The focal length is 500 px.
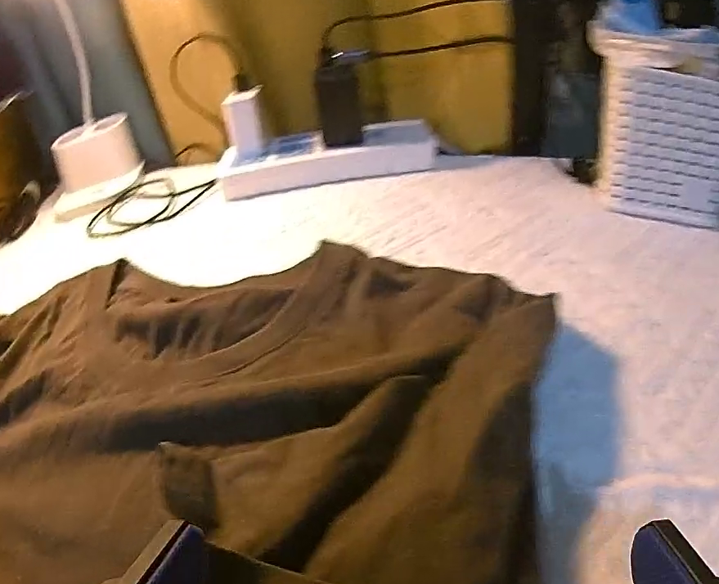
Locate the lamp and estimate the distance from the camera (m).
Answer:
(99, 161), 0.489 m

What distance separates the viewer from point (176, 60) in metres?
0.434

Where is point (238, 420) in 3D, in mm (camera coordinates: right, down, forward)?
(-56, 56, 219)

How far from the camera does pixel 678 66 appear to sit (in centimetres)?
25.6

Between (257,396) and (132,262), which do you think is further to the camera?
(132,262)

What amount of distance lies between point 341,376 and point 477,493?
8.7cm

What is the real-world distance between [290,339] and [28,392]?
0.562 feet

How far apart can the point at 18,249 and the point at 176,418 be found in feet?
1.201

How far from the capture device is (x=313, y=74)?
16.85 inches

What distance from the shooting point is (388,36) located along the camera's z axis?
40.2cm

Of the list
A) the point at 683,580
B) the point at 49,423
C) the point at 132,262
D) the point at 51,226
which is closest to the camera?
the point at 683,580

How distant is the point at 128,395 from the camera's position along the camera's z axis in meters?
0.241

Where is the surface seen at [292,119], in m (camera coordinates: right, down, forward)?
(-0.066, -0.166, 0.461)

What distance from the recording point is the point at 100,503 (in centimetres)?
19.7

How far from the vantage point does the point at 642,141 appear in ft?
0.976

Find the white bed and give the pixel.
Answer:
(712,411)

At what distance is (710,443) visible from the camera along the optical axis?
0.174m

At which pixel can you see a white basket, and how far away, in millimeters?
(671, 149), 291 millimeters

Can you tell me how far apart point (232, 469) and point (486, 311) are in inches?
5.66

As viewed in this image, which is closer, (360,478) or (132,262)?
(360,478)
